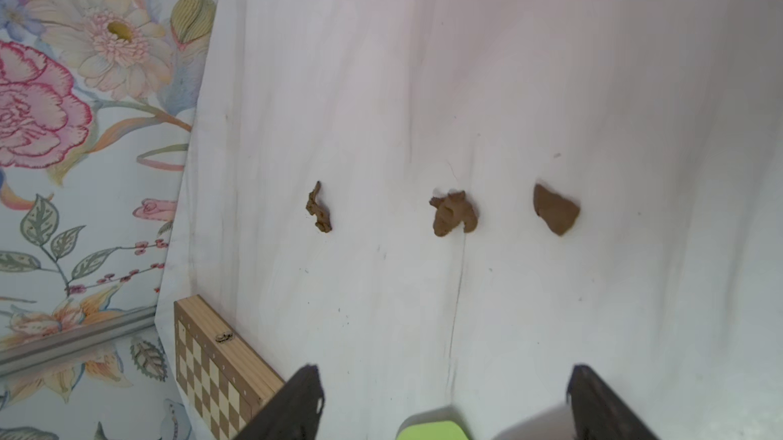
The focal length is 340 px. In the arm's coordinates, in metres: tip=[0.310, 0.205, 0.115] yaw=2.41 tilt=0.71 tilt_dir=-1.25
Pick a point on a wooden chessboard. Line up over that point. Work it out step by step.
Wooden chessboard: pixel (214, 377)
Where the gripper would land: (563, 277)
Error right in the image ≈ -0.391 m
Error up in the image ≈ -0.195 m
Image right, in the arm's axes = (cos(yaw), sin(yaw)) = (cos(2.41), sin(2.41)) = (-0.744, 0.668)
Image up, in the arm's axes = (-sin(yaw), cos(yaw)) = (-0.668, -0.744)
Move = error right × image right + error up × image up = -0.391 × (-0.744, 0.668) + (-0.195) × (-0.668, -0.744) = (0.421, -0.116) m
New position = tip + move = (0.310, 0.205) + (0.421, -0.116) = (0.731, 0.089) m
Length of the move = √(0.421² + (-0.116)²) = 0.437 m
Lined up before the move (within 0.02 m)? 0.437 ≥ 0.02, so no
